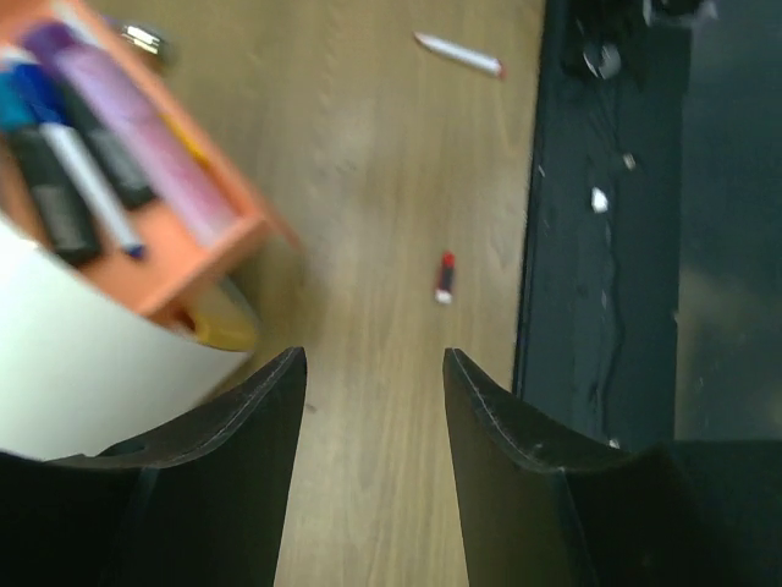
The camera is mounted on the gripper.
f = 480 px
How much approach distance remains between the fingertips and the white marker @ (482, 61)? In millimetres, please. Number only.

357

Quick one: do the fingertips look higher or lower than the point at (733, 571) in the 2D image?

higher

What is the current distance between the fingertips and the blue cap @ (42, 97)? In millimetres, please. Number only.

210

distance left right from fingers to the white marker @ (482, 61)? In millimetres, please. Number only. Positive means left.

-86

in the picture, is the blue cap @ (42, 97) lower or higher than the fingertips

higher

